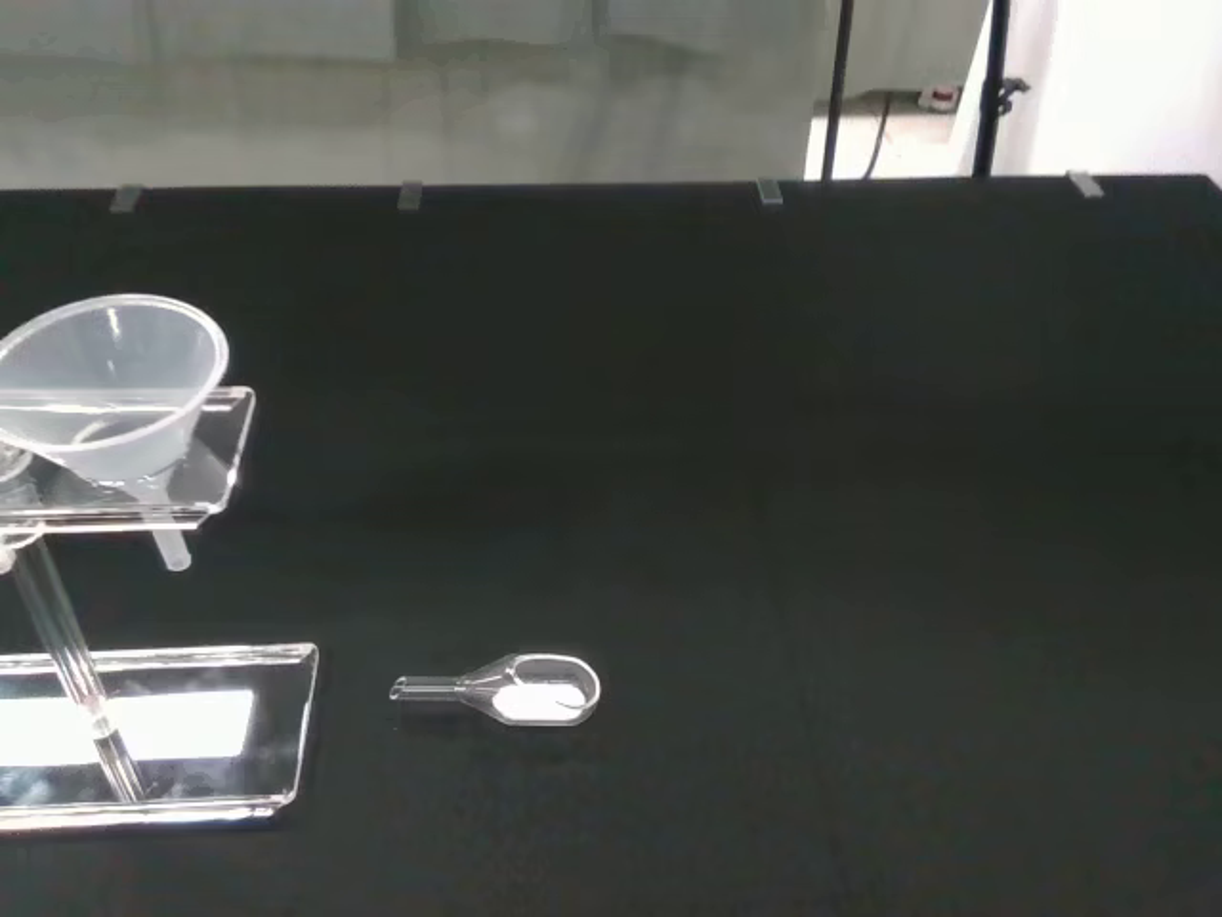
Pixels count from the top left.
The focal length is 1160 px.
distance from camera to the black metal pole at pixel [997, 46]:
50 inches
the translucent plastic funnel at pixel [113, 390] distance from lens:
19 inches
